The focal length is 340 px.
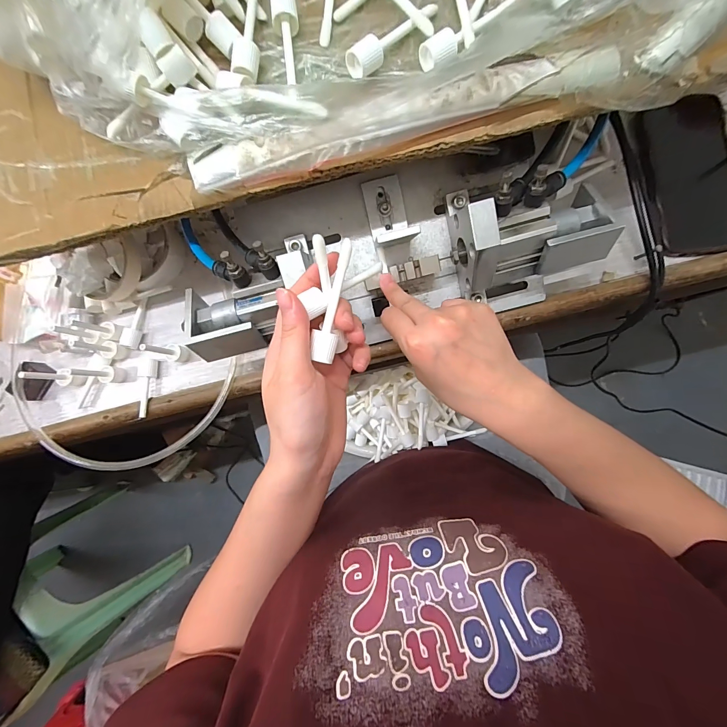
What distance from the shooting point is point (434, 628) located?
0.183 metres

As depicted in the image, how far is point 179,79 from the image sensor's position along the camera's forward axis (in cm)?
24.3

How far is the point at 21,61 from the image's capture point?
0.791 ft

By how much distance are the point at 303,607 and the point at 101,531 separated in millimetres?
1290

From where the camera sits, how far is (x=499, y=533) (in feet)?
0.728

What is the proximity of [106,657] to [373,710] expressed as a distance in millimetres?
779

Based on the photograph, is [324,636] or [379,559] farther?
[379,559]

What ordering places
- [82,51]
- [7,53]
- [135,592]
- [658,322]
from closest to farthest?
[82,51] < [7,53] < [135,592] < [658,322]

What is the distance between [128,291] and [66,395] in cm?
15.1

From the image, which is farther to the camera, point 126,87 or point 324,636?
point 126,87

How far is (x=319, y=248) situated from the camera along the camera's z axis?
209mm

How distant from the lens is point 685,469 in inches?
40.05

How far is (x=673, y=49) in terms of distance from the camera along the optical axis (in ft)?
0.724

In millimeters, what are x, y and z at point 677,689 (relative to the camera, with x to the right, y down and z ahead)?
(128, 132, 139)

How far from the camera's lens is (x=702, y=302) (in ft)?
3.414

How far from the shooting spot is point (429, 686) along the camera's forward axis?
0.161 meters

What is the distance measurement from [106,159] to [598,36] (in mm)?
374

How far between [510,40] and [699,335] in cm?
131.5

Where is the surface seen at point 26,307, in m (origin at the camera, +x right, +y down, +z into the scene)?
(-0.383, -0.064, 0.389)

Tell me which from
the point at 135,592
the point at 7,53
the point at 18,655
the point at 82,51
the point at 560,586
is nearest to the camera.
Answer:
the point at 560,586

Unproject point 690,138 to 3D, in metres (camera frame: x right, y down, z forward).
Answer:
(0.404, -0.278, 0.423)

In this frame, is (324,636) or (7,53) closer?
(324,636)

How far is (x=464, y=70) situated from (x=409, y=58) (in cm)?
4.5
